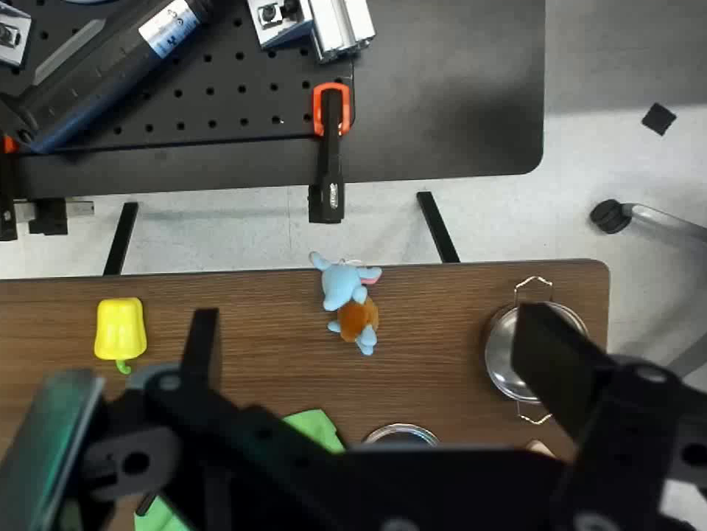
Question: A person stands across from the camera looking straight at it. To that person, is the blue-and-orange plush toy on the right or left side of the yellow pepper seen at 120,330?
A: right
B: left
Answer: B: left

Question: To swap the blue-and-orange plush toy and the yellow pepper seen at 120,330, which way should someone at the camera slide the yellow pepper seen at 120,330, left or right?
A: right
B: left
Answer: A: right

